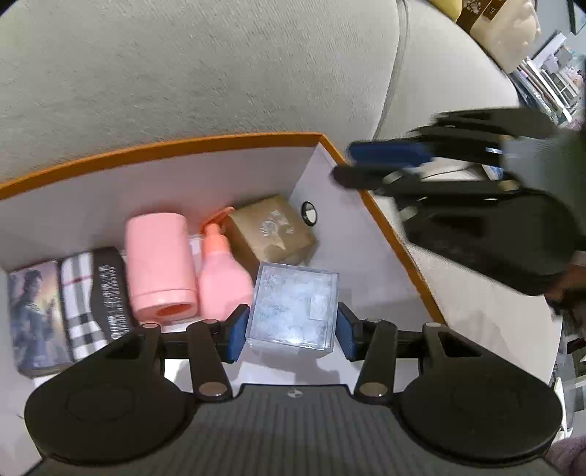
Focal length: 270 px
Question: Does pixel x=292, y=54 appear deeper in the image than pixel x=96, y=202?
Answer: Yes.

Question: Does pixel x=457, y=106 appear deeper in the image than pixel x=213, y=210?
Answer: Yes.

Question: Does pixel x=193, y=440 appear deeper in the image than pixel x=427, y=313?
Answer: No.

Question: What's the 3D distance pixel x=292, y=54 to pixel x=96, y=202? (Unit: cm) No need to be exact.
Answer: Around 19 cm.

Question: camera to pixel x=95, y=327 distance pls
(Unit: cm) No need to be exact.
Answer: Around 16 cm.

Question: Measure the straight-line distance from pixel x=457, y=106 to pixel x=427, y=313. (Unit: cm) No need to be exact.
Answer: Around 41 cm.

Question: How far do you reckon pixel x=213, y=210 is from pixel x=95, y=327? (Unit: cm) No need to be exact.
Answer: Around 14 cm.

